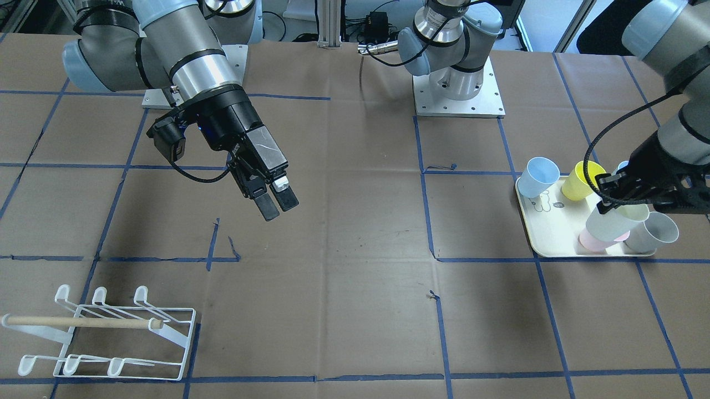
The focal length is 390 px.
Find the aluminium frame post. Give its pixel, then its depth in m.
(329, 10), 1.088 m
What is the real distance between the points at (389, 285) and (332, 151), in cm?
37.8
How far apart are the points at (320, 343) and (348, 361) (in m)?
0.07
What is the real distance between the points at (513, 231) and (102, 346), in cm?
89.8
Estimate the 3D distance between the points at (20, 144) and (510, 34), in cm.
235.4
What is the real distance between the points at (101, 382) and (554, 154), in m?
1.15
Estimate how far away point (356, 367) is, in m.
0.75
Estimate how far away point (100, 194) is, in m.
0.91
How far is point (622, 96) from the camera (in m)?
1.15
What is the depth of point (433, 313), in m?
0.81
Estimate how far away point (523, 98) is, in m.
1.14
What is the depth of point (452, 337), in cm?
78.5
